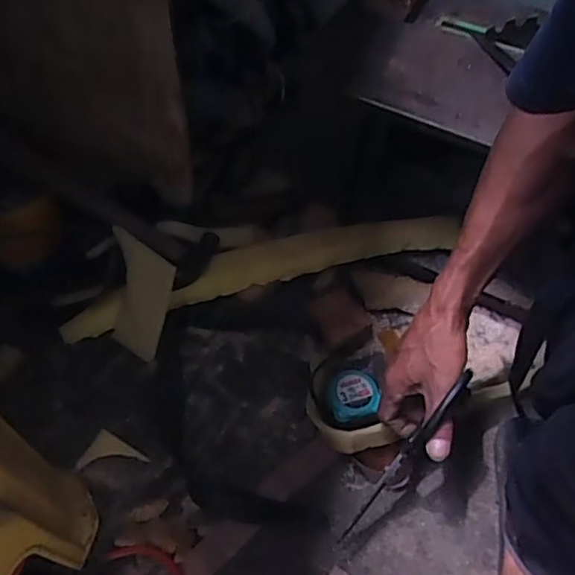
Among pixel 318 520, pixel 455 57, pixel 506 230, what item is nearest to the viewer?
pixel 506 230

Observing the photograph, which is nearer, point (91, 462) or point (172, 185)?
point (91, 462)

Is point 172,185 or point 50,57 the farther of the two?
point 172,185

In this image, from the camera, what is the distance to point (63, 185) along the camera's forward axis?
68.4 cm

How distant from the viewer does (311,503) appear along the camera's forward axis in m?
0.585

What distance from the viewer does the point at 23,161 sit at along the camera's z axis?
674 millimetres

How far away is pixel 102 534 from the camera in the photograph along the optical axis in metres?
0.555

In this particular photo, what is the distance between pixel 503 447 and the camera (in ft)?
2.034

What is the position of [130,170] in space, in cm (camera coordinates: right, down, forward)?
(-18.9, -14.1, 70.7)

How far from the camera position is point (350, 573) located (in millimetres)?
548

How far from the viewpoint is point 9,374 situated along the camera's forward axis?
0.632m

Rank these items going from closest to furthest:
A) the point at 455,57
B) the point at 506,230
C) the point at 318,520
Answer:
the point at 506,230
the point at 318,520
the point at 455,57

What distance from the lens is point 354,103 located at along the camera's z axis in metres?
0.606

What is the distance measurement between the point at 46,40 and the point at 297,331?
41.5 cm

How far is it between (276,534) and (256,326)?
237 millimetres

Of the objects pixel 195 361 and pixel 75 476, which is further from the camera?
pixel 195 361

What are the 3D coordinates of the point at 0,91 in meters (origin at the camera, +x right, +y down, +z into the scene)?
(-0.319, -0.217, 0.652)

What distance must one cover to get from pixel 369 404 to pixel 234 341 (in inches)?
6.94

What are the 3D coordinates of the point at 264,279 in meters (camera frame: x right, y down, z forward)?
(-0.029, -0.010, 0.720)

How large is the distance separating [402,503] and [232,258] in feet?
1.086

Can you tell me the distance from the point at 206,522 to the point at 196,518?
11mm

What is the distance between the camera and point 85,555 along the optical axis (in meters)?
0.528

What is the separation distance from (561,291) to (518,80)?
23.2cm
